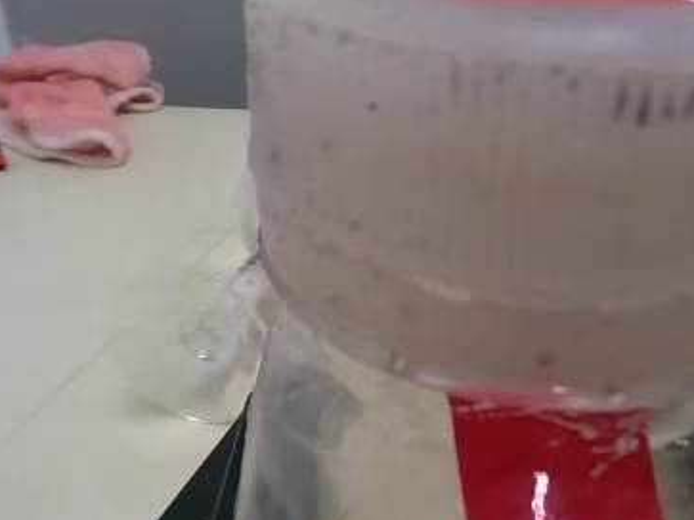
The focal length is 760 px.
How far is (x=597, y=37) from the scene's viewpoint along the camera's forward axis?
0.054 m

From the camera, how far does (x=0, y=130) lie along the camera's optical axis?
2.067ft

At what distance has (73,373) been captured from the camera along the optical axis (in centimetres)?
32.9

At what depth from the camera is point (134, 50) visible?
0.696 metres

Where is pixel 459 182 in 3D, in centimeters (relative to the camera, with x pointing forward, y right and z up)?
(5.9, 0.9, 0.6)

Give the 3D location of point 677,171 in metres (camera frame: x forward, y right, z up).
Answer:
(0.056, 0.025, 0.007)

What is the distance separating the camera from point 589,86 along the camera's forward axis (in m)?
0.054

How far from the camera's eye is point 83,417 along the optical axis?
0.303 m

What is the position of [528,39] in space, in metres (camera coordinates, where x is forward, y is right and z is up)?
(0.054, 0.013, 0.016)

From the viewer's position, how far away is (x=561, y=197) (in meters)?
0.057

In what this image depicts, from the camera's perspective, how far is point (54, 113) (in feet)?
1.986

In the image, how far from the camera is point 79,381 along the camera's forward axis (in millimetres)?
323
